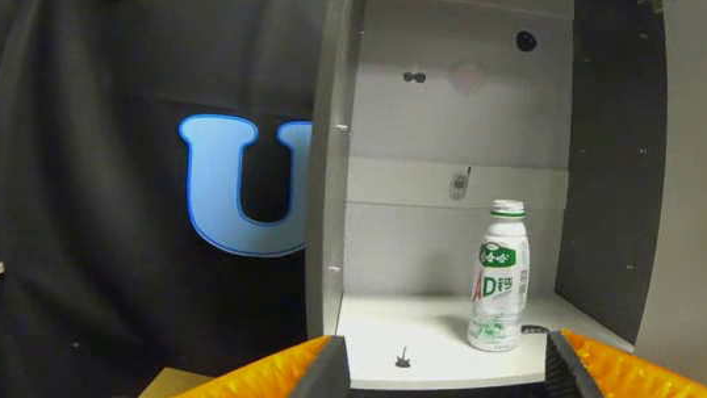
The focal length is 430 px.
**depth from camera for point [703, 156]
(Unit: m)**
Close to 0.284 metres.

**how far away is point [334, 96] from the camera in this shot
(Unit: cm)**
Maybe 33.8 centimetres.

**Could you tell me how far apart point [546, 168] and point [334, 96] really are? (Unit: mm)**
~422 millimetres

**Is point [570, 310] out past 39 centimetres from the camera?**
Yes.

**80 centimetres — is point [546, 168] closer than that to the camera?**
Yes.

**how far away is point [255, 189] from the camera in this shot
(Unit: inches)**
The depth is 30.3 inches.

